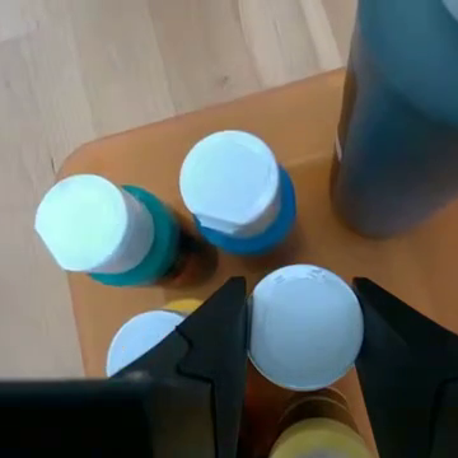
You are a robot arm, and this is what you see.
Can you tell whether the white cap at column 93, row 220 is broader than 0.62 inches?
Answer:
yes
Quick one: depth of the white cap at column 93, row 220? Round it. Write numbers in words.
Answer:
four inches
